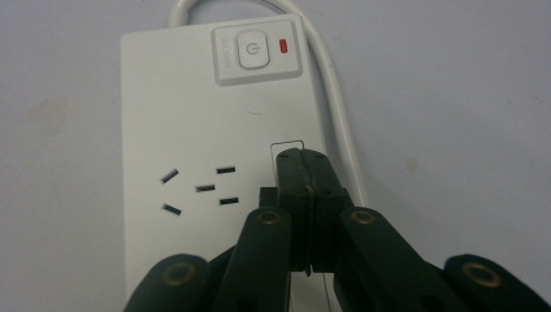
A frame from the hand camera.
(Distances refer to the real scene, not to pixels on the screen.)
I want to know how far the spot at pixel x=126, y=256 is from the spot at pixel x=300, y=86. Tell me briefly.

Straight line: 9.9 centimeters.

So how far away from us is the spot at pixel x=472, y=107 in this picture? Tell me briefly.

About 14.7 centimeters from the camera.

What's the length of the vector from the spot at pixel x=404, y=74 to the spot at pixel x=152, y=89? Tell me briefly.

Looks like 12.8 centimeters.

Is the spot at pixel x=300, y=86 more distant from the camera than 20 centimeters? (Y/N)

N

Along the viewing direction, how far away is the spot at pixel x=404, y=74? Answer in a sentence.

It's roughly 15.1 centimeters from the lens.

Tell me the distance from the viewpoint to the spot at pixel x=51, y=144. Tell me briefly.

14.4 centimeters or so.

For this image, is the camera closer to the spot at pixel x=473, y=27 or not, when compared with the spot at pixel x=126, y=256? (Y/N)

N

